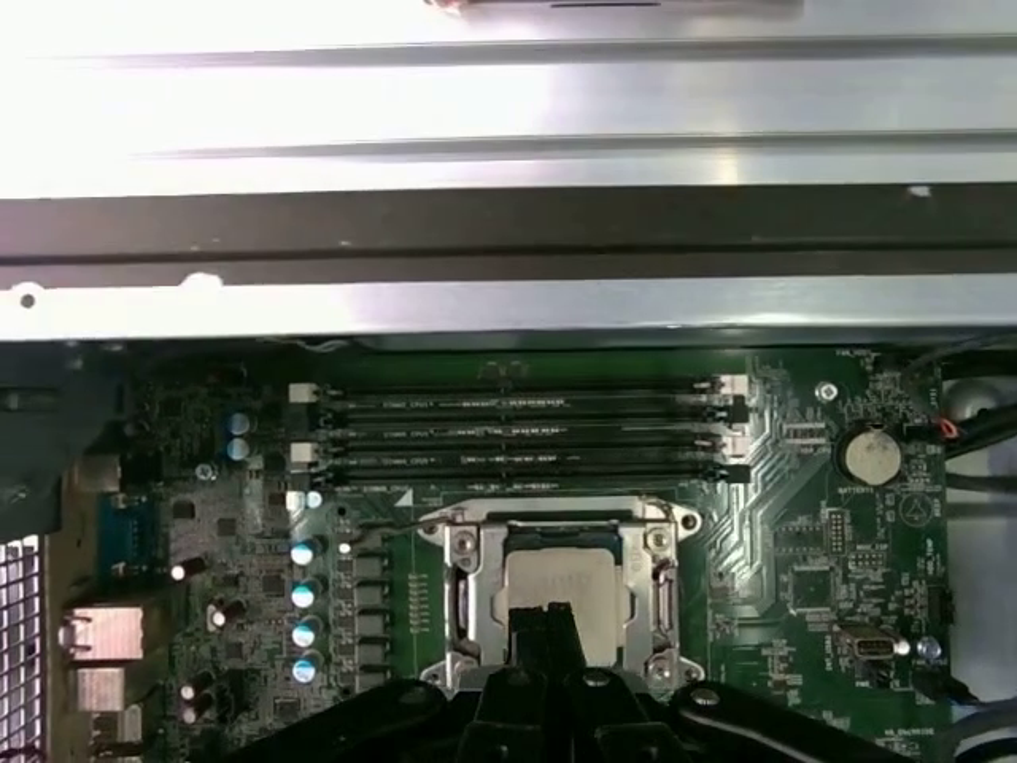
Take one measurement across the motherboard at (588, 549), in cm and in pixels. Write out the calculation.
Physical size ≈ 30.4 cm
Edge pixels: (100, 553), (946, 547)
Apparent size = √((946 − 100)² + (553 − 547)²) = 846 px
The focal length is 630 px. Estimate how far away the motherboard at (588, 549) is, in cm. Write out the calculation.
Distance from the camera = focal length × physical size / apparent size = 630 × 30.4 / 846 = 22.6 cm
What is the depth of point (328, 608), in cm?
22.8
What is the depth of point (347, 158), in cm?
25.7
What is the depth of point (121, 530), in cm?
22.2
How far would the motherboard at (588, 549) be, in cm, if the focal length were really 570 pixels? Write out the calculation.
Distance from the camera = focal length × physical size / apparent size = 570 × 30.4 / 846 = 20.5 cm
